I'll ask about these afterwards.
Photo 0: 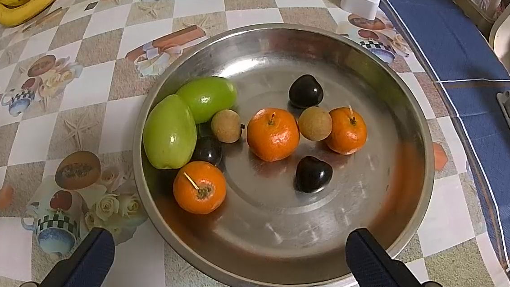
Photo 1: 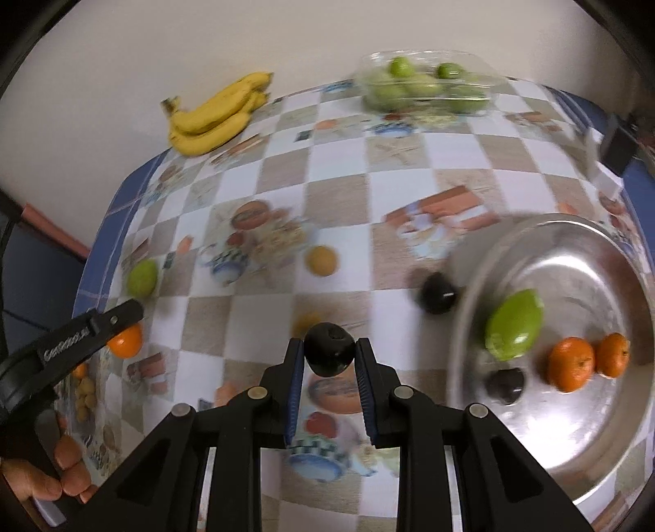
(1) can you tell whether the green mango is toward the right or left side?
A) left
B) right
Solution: B
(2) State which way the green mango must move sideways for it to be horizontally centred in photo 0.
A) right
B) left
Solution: A
